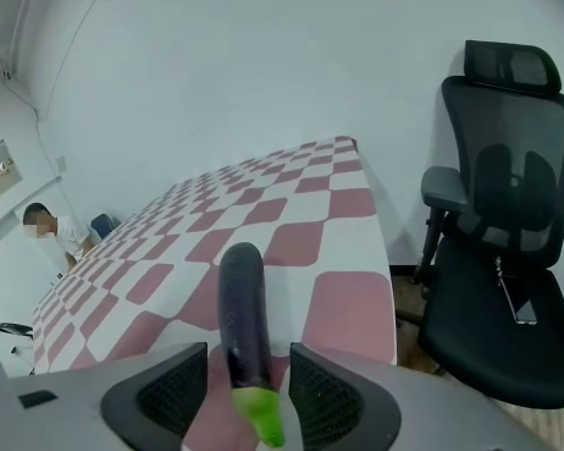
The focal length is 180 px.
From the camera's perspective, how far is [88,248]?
1.031 m

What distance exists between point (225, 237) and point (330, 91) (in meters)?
0.690

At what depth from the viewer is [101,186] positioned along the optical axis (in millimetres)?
1220

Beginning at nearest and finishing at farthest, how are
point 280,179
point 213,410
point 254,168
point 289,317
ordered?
point 213,410, point 289,317, point 280,179, point 254,168

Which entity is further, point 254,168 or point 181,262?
point 254,168

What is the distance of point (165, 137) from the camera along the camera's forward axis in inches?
34.26

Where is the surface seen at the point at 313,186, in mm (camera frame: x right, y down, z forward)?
(59, -74, 354)

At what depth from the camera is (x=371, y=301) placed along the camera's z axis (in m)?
0.136

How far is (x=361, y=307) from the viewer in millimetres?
134

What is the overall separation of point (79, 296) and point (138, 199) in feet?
3.964

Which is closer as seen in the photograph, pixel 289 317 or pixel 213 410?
pixel 213 410

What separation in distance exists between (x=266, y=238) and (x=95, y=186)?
204.9 centimetres

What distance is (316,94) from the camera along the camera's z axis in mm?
652

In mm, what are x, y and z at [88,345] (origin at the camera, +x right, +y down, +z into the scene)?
(-268, 162, 137)

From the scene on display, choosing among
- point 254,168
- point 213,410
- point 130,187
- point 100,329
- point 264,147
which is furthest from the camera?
point 130,187

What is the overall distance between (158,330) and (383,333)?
8.48 inches

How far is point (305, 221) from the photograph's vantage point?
0.841 ft

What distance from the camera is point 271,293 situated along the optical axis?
0.166 m

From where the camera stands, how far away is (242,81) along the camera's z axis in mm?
666

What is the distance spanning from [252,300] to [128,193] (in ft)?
5.404

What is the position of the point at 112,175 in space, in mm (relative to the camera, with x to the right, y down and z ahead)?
(-1331, -462, 1113)

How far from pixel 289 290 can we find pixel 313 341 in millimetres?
54

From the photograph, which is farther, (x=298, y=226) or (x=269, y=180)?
(x=269, y=180)
